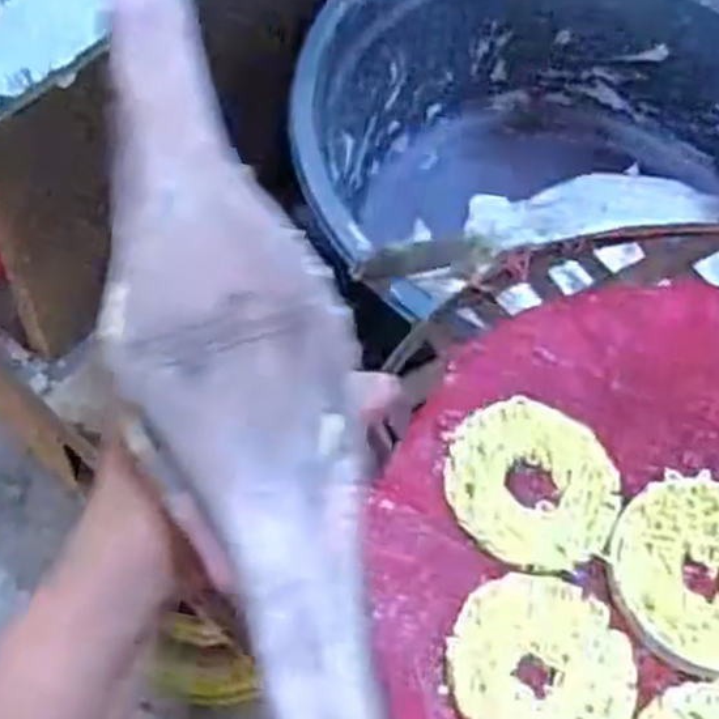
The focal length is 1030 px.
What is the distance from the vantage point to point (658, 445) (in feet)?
1.639

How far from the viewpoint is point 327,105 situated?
704 millimetres

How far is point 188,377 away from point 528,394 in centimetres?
25.7

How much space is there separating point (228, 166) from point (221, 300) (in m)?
0.048

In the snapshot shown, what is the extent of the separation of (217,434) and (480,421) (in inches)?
9.10

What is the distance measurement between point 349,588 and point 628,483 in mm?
245

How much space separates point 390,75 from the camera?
0.788 m

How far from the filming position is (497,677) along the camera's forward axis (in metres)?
0.428

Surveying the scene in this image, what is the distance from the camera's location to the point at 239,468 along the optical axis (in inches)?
10.99

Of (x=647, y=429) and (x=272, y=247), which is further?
(x=647, y=429)

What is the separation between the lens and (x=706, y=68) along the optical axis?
2.683 feet

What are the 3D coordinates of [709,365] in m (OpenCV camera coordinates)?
(0.177, 0.003, 0.524)

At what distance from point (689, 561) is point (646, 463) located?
5.2cm

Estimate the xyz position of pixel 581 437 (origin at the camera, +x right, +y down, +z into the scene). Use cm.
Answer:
(10.5, 3.7, 49.2)

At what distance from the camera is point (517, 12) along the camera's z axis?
2.691 feet

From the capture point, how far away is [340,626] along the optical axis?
27.0 centimetres

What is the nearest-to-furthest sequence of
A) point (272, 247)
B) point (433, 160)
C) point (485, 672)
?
point (272, 247) < point (485, 672) < point (433, 160)

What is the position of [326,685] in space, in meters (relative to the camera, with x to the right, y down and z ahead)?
(-0.008, 0.081, 0.260)

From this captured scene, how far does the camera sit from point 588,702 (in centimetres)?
42.7

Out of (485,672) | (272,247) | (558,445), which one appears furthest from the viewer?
(558,445)

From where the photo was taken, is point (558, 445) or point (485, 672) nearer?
point (485, 672)

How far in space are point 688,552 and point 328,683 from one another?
257 mm
